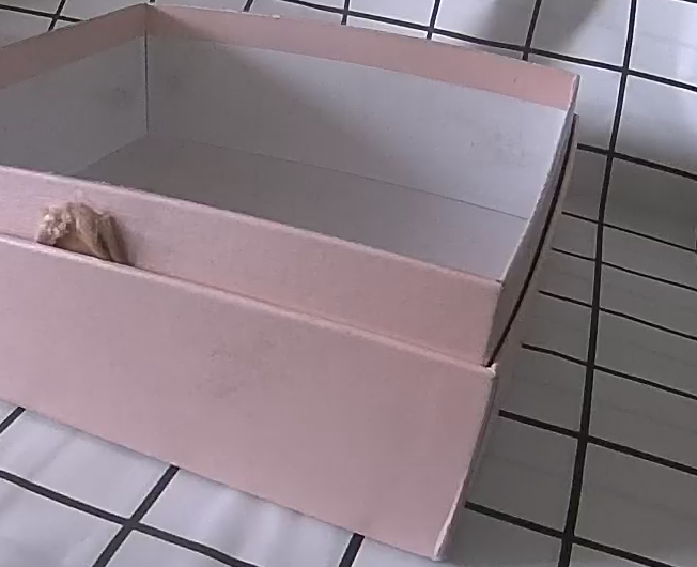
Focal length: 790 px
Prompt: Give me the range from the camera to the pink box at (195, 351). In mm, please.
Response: 158 mm

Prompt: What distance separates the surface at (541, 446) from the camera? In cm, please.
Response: 20.3 cm

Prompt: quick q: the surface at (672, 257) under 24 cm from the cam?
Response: no

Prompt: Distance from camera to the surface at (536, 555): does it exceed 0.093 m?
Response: yes

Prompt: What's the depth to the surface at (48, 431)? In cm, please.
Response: 18.4 cm

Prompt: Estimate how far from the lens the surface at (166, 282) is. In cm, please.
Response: 15.3 cm

